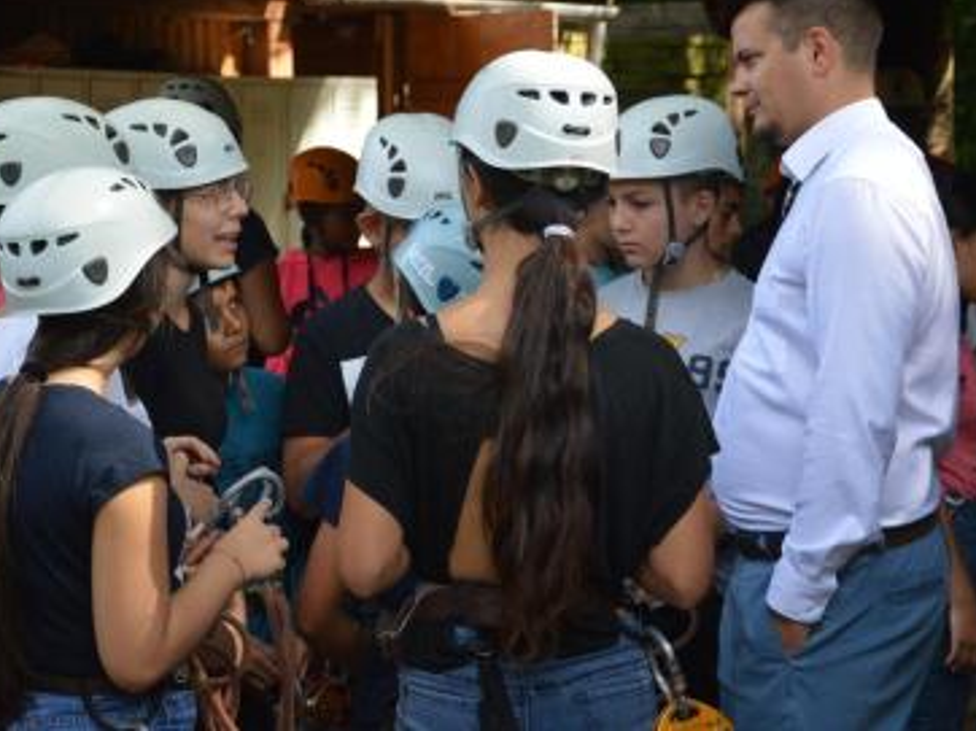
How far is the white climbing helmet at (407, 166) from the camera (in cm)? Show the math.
Opposite edges: (406, 112), (406, 221)
Actual span ≈ 26.6 cm
Span in pixels = 221 − 112 = 109 px
Focal length ≈ 2580 px
Distance = focal length × actual span ÷ span in pixels = 2580 × 26.6 ÷ 109 = 629.6 cm
